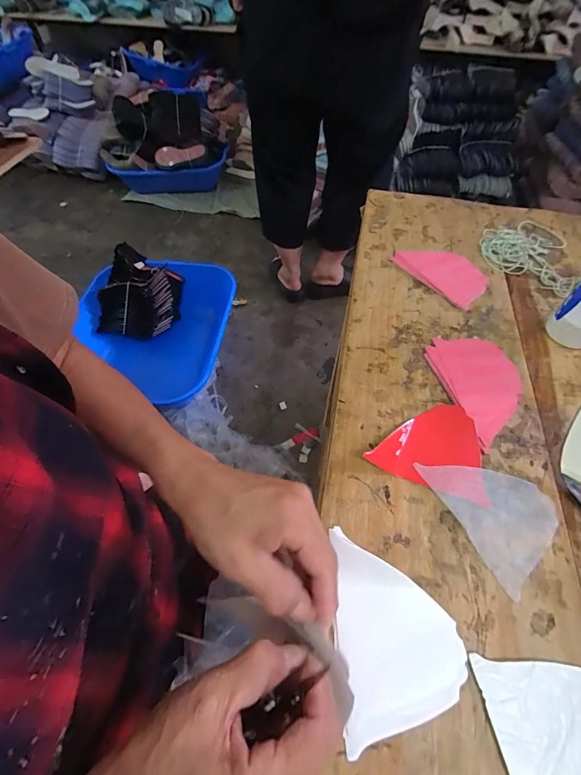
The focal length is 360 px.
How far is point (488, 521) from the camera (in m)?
0.36
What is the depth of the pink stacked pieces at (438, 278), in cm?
56.9
